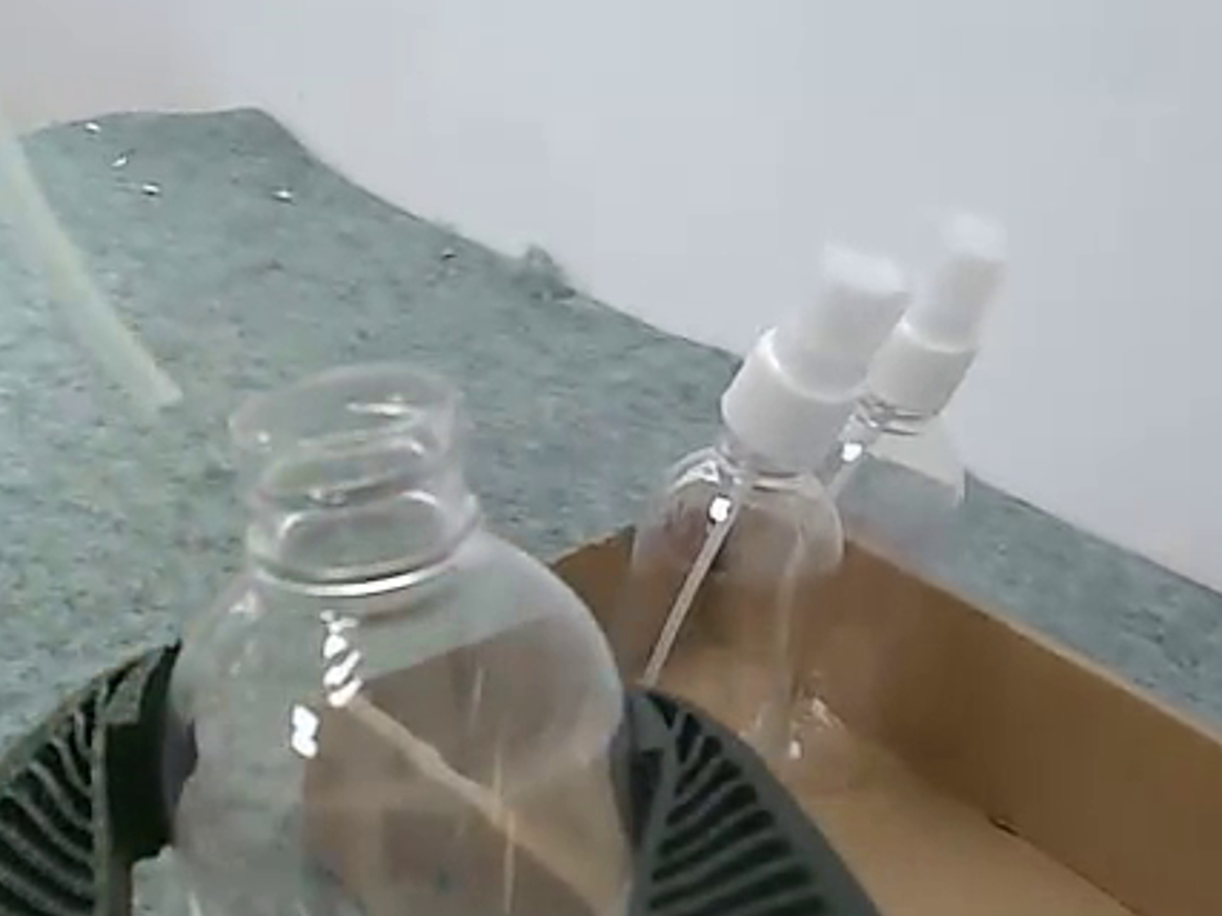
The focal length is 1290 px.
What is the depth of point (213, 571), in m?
0.378
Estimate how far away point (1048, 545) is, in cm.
45.1
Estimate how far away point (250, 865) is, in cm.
11.6
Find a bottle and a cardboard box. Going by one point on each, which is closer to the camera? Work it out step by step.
Bottle: at (402, 825), depth ≈ 11.4 cm
Cardboard box: at (1083, 865), depth ≈ 31.2 cm
Depths: 11.4 < 31.2
Closer to the camera: bottle
